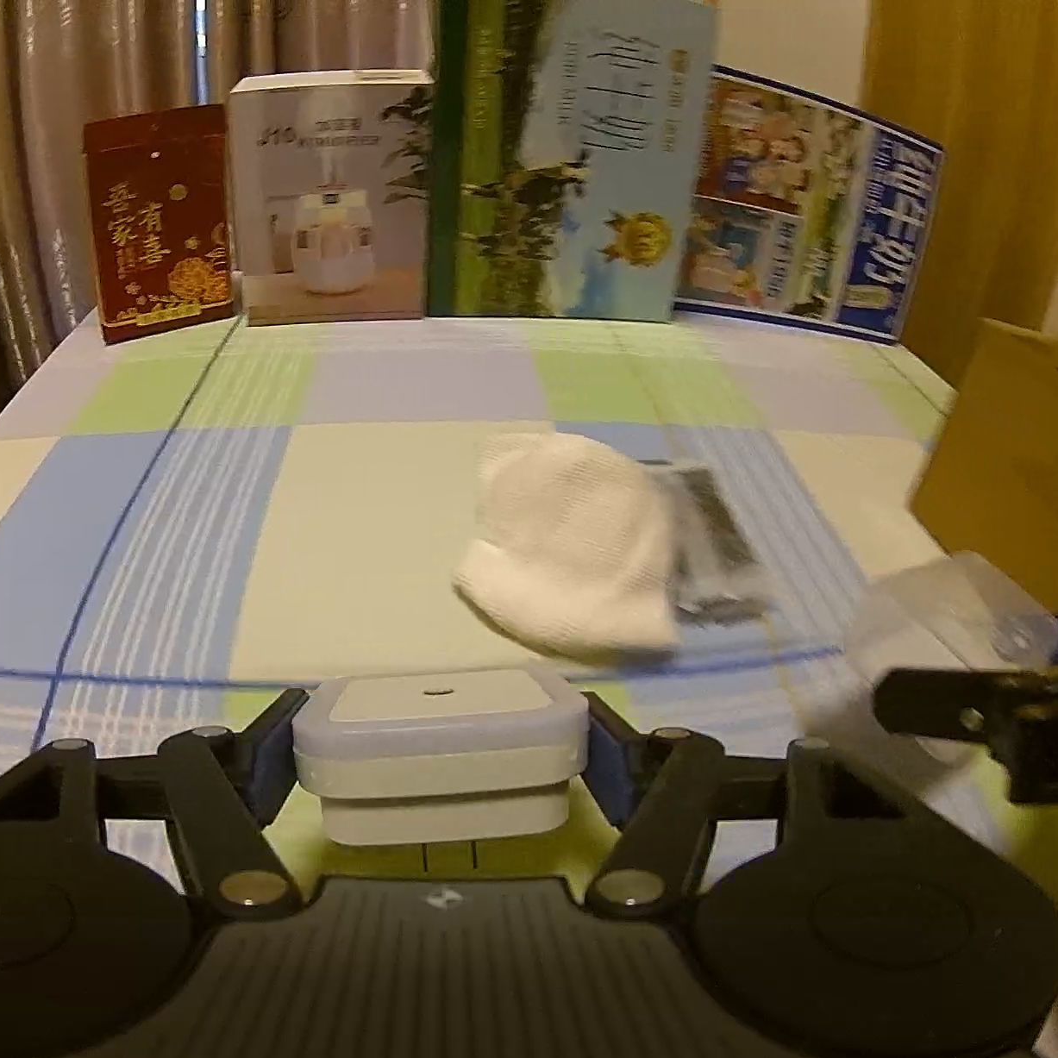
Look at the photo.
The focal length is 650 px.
Would carrying the white sock to the white square gadget move it farther from the camera or closer to the camera?
closer
Is the white sock thinner than 3.3 cm in width?
no
In the photo, does the white square gadget lie right or left of the small dark packet?
left
